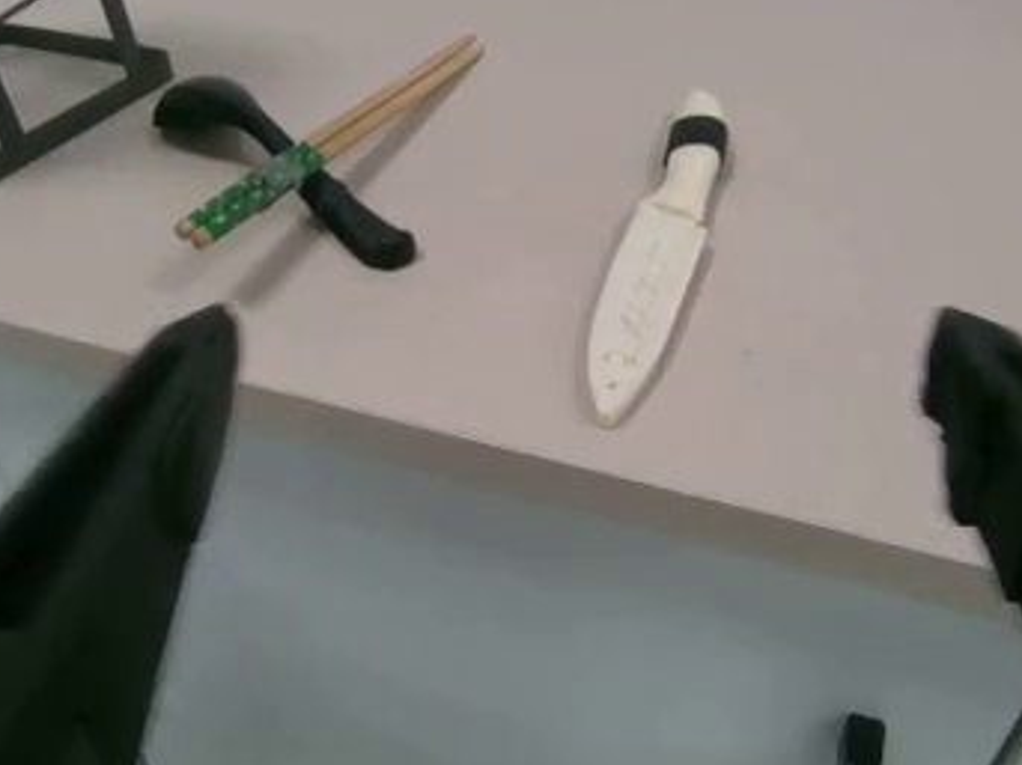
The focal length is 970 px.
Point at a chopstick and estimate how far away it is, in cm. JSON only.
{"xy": [296, 165], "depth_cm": 34.3}
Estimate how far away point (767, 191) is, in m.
0.375
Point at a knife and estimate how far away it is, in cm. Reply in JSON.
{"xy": [665, 236], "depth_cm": 33.3}
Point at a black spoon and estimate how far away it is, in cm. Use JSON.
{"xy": [204, 105], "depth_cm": 39.3}
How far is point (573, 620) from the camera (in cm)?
32.8
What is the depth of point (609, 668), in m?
0.339
